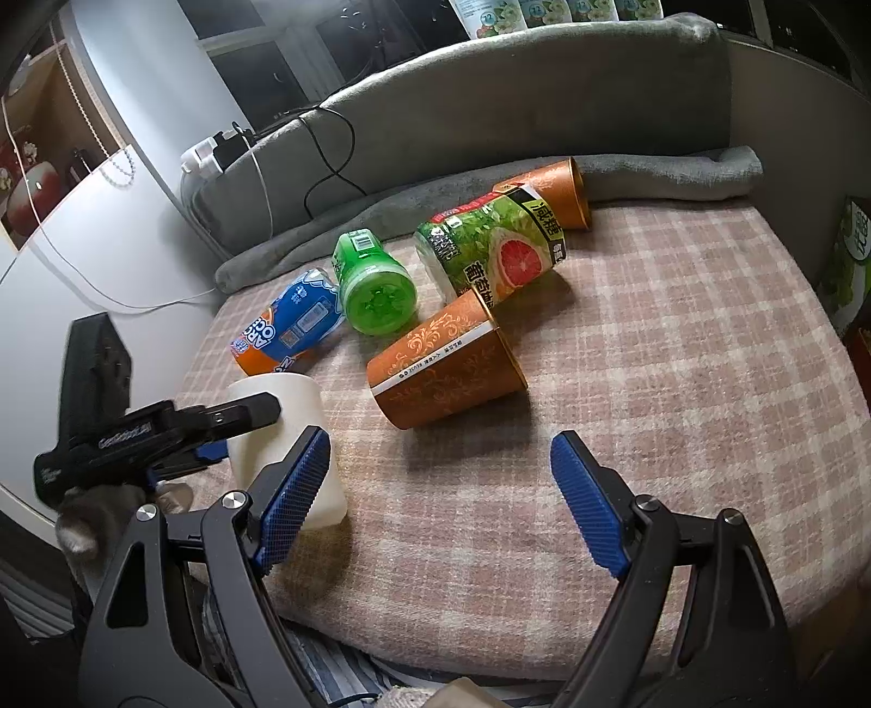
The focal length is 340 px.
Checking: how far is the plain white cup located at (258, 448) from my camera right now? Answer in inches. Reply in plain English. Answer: Measured from the camera, the plain white cup located at (258, 448) is 6 in away.
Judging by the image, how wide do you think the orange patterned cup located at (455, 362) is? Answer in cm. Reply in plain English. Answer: Side to side, the width of the orange patterned cup located at (455, 362) is about 6 cm.
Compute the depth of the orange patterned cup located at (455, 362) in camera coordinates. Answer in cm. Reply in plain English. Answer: Measured from the camera, the orange patterned cup located at (455, 362) is 18 cm away.
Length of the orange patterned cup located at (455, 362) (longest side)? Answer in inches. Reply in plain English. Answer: The estimate for the length of the orange patterned cup located at (455, 362) is 3 in.
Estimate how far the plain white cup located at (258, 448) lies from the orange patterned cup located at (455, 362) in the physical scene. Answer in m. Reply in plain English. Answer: The distance separating the orange patterned cup located at (455, 362) and the plain white cup located at (258, 448) is roughly 0.12 m.
